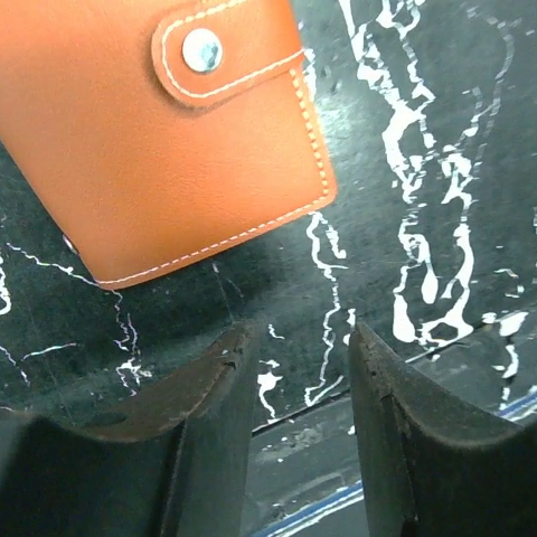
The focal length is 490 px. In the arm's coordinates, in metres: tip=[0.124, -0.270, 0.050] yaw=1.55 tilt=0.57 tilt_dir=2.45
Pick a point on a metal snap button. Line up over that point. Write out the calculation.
Metal snap button: pixel (200, 44)
Going straight down, the gripper lands at: (268, 284)
Error right in the picture ≈ -0.023 m
Error up in the picture ≈ 0.081 m
Picture right, in the arm's axes = (cos(yaw), sin(yaw)) = (cos(1.55), sin(1.55)) = (0.021, 1.000)
Picture up, in the arm's axes = (-sin(yaw), cos(yaw)) = (-1.000, 0.021)
Move = error right × picture right + error up × picture up = -0.023 × (0.021, 1.000) + 0.081 × (-1.000, 0.021) = (-0.081, -0.021) m
Goal = tip + move = (0.124, -0.270) + (-0.081, -0.021) = (0.043, -0.291) m
Length of the move = √((-0.081)² + (-0.021)²) = 0.084 m
Lined up to begin with (within 0.02 m)? 0.084 ≥ 0.02, so no
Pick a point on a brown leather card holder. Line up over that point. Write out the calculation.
Brown leather card holder: pixel (141, 95)
Going straight down, the gripper lands at: (268, 284)
Error right in the picture ≈ -0.037 m
Error up in the picture ≈ 0.069 m
Picture right, in the arm's axes = (cos(yaw), sin(yaw)) = (cos(1.55), sin(1.55)) = (0.021, 1.000)
Picture up, in the arm's axes = (-sin(yaw), cos(yaw)) = (-1.000, 0.021)
Move = error right × picture right + error up × picture up = -0.037 × (0.021, 1.000) + 0.069 × (-1.000, 0.021) = (-0.070, -0.036) m
Goal = tip + move = (0.124, -0.270) + (-0.070, -0.036) = (0.054, -0.306) m
Length of the move = √((-0.070)² + (-0.036)²) = 0.079 m
Lined up to begin with (within 0.02 m)? 0.079 ≥ 0.02, so no
